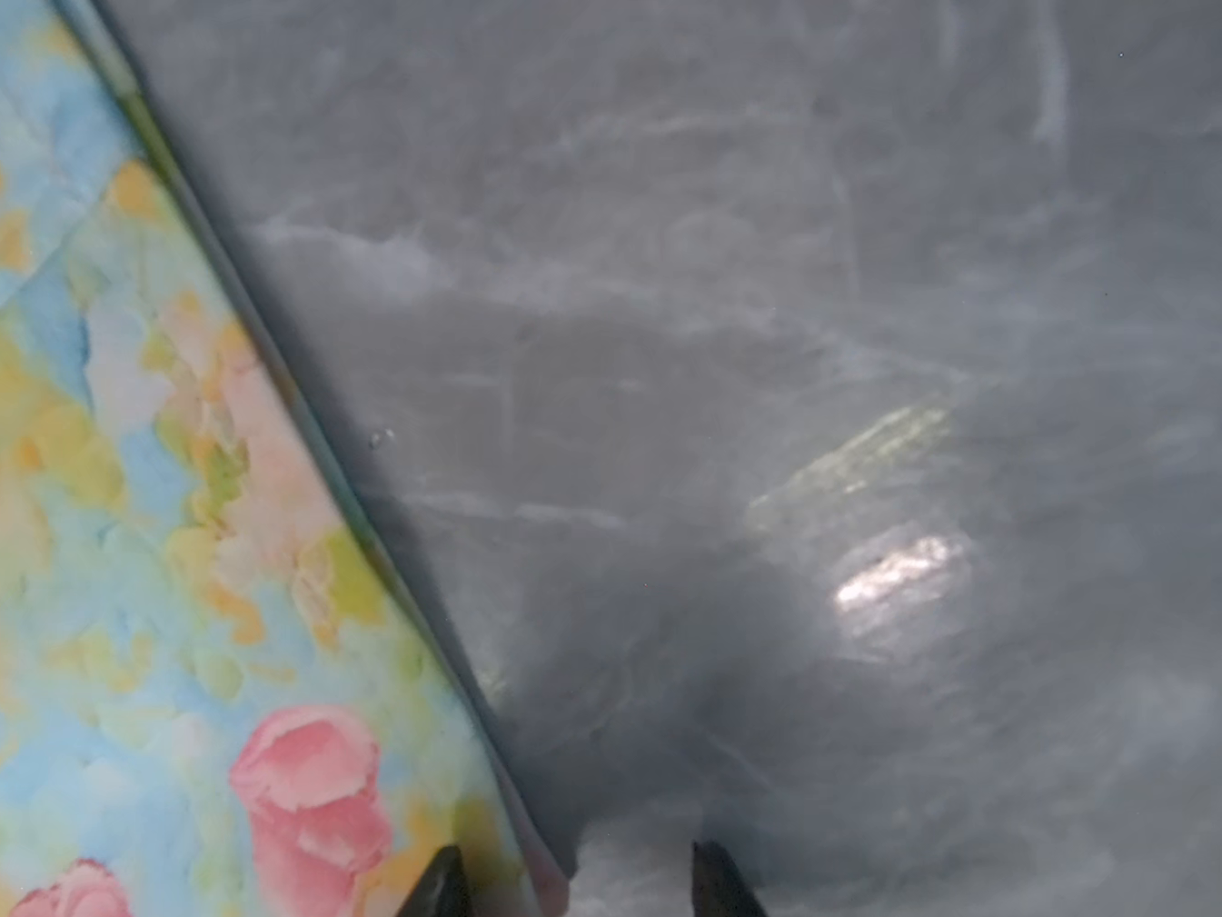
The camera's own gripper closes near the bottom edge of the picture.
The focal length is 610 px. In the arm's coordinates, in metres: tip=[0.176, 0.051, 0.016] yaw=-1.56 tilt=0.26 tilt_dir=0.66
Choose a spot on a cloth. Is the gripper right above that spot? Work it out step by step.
Cloth: at (113, 762)
Going straight down, the gripper lands at: (579, 845)
Offset right in the image ~ -0.083 m
Offset up in the image ~ 0.008 m
Image right, in the arm's axes = (cos(yaw), sin(yaw)) = (cos(-1.56), sin(-1.56)) = (0.011, -1.000)
Image up, in the arm's axes = (-sin(yaw), cos(yaw)) = (1.000, 0.011)
Move = offset right * image right + offset up * image up = -0.083 * (0.011, -1.000) + 0.008 * (1.000, 0.011) = (0.007, 0.083) m
Target = tip + move = (0.176, 0.051) + (0.007, 0.083) = (0.183, 0.134) m
Distance to move = sqrt(0.007**2 + 0.083**2) = 0.083 m
Lined up (within 0.02 m)? 0.083 >= 0.02, so no
